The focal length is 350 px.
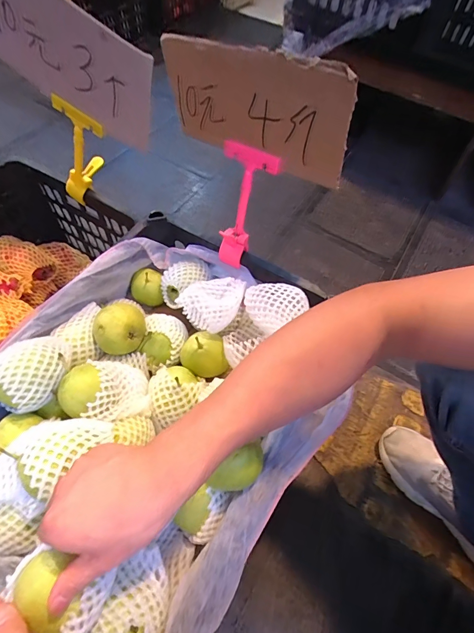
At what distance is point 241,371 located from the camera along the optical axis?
0.996ft

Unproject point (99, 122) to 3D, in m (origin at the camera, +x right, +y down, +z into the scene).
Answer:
(-0.201, -0.285, 0.511)

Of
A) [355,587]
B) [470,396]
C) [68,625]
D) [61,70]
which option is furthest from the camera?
[355,587]

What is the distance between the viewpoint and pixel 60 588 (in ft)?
0.873

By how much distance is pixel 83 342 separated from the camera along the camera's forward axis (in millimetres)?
459

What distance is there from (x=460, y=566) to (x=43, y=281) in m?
0.933

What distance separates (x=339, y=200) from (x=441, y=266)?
345 millimetres

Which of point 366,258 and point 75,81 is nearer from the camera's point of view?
point 75,81

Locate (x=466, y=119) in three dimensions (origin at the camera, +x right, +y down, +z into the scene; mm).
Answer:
(545, -467, 823)

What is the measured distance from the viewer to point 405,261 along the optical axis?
3.083 feet

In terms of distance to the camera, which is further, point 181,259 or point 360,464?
point 360,464

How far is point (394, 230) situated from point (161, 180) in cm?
71.1

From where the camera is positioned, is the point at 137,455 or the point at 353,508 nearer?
the point at 137,455

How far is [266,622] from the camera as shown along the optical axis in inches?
21.06

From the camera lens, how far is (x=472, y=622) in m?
0.543

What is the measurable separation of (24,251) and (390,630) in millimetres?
921

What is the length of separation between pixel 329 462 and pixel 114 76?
2.276 ft

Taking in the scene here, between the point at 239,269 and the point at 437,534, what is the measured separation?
1.857ft

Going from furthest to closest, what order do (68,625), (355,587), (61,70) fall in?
(355,587)
(61,70)
(68,625)

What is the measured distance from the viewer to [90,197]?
0.619 metres

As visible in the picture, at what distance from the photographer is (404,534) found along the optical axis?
59.6cm

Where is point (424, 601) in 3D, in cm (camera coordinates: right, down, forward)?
(30.2, 45.8, 55.9)

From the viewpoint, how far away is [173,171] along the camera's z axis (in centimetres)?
111.2
